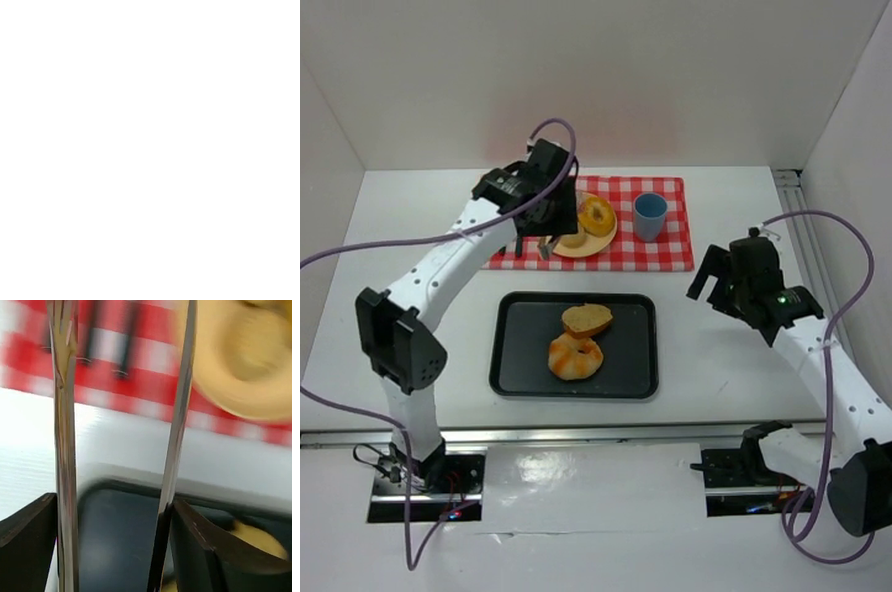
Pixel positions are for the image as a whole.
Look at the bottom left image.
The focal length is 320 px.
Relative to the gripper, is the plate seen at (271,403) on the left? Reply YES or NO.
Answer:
NO
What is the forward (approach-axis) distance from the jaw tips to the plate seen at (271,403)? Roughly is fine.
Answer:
18 cm
